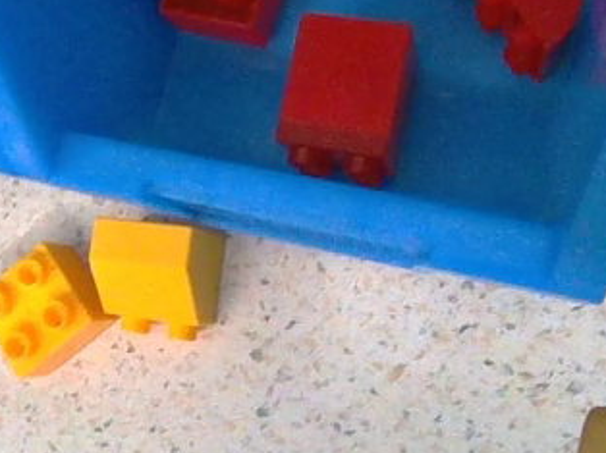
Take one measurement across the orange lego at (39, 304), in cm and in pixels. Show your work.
Actual size ≈ 3.5 cm
Edge pixels: (11, 267), (76, 353)
Apparent size = √((76 - 11)² + (353 - 267)²) = 108 px
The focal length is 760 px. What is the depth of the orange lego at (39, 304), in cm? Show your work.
Depth = focal length · actual size / apparent size = 760 · 3.5 / 108 = 24.6 cm
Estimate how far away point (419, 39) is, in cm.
23.8
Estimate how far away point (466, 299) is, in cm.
22.4
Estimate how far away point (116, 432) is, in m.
0.244
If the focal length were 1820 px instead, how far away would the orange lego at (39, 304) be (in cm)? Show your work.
Depth = focal length · actual size / apparent size = 1820 · 3.5 / 108 = 59.0 cm
